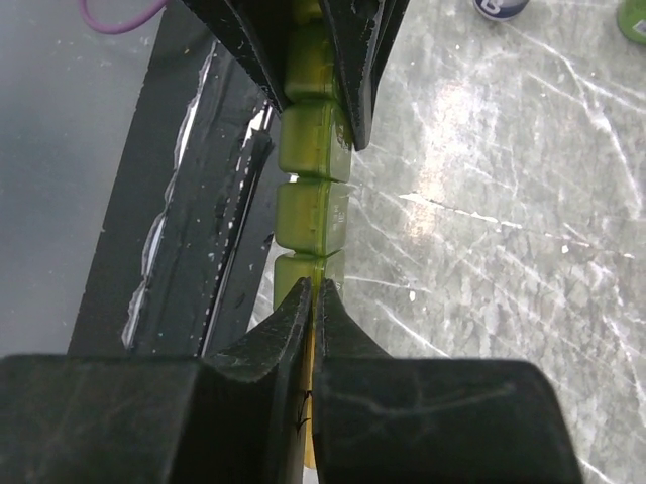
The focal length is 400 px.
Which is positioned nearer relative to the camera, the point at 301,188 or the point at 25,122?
the point at 301,188

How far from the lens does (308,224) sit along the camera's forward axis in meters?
0.151

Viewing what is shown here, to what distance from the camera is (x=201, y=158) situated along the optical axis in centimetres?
36.3

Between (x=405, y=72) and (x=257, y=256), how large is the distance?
21.9cm

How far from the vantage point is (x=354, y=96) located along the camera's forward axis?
0.494ft

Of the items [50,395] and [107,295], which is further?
[107,295]

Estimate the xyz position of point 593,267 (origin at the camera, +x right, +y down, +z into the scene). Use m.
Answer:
(0.233, 0.025, 0.349)

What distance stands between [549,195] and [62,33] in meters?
0.479

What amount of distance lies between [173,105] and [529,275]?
1.175 ft

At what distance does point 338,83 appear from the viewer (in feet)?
0.487

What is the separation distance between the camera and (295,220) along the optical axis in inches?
6.02

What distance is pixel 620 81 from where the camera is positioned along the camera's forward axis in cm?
36.0

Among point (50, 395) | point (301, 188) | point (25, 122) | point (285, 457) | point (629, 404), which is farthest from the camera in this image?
point (25, 122)

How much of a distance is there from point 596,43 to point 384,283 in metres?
0.297

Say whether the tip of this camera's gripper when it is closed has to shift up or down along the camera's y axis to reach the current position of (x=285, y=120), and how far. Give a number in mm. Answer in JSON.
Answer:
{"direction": "up", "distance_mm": 65}

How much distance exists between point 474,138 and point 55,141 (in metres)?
0.388

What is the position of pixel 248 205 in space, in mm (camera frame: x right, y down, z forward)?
(-75, -32, 367)

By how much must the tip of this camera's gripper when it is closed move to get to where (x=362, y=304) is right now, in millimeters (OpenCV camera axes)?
(34, 38, 203)

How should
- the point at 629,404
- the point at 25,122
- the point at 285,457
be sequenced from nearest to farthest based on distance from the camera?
the point at 285,457, the point at 629,404, the point at 25,122

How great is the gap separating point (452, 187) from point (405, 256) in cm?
7.6

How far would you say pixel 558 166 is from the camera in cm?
35.6

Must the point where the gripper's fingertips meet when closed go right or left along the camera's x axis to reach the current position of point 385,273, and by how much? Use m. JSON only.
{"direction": "right", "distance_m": 0.054}

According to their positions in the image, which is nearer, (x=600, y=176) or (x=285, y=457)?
(x=285, y=457)

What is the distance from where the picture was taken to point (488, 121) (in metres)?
0.361

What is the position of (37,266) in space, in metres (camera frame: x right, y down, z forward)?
(-0.267, 0.024, 0.358)

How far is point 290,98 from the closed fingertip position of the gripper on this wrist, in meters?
0.075

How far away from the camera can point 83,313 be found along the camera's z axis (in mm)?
354
